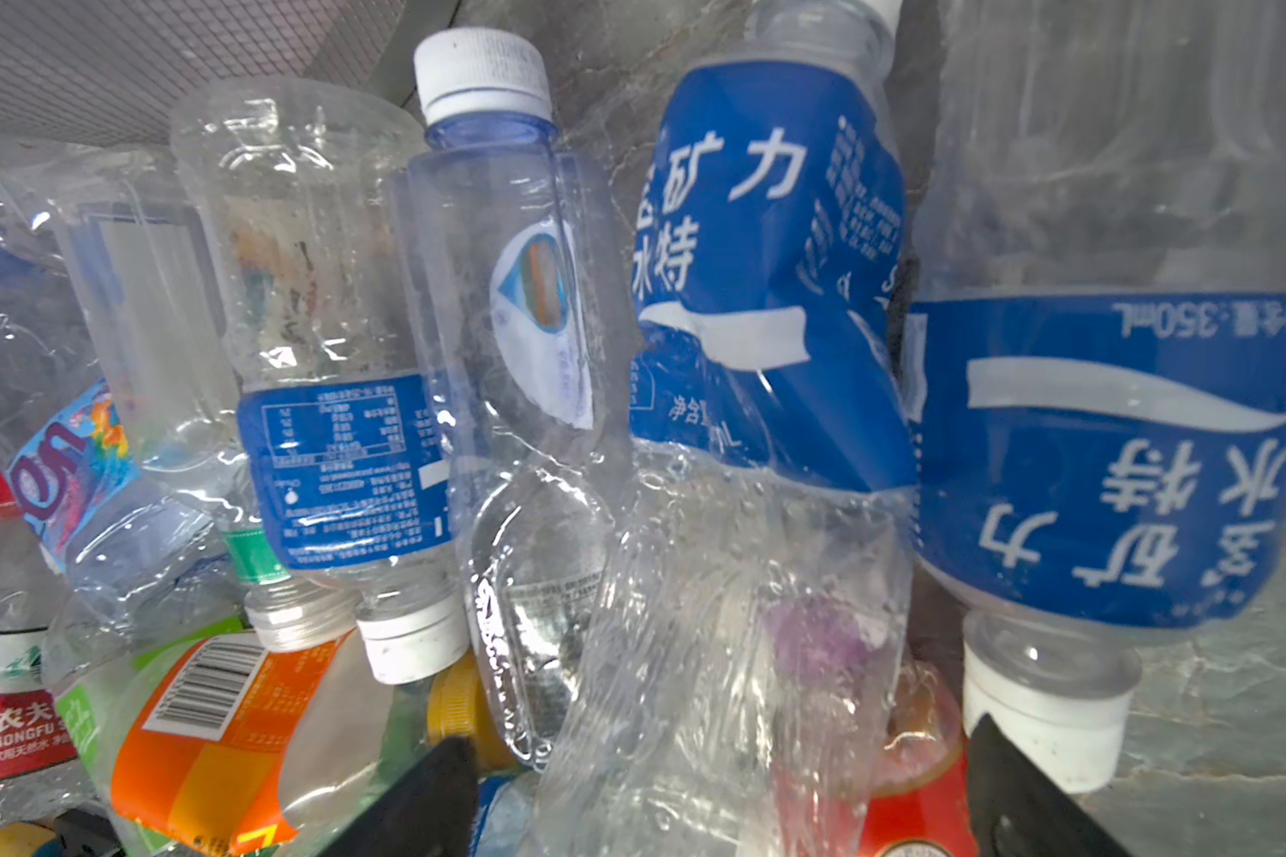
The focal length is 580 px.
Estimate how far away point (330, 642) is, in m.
0.23
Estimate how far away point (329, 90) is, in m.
0.15
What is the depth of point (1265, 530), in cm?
8.6
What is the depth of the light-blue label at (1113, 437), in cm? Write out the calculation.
Actual size ~ 4.7 cm
Endpoints: (1113, 295), (1113, 624)
Size in pixels = 624 - 295 = 329 px
Distance = focal length * actual size / size in pixels = 580 * 4.7 / 329 = 8.3 cm
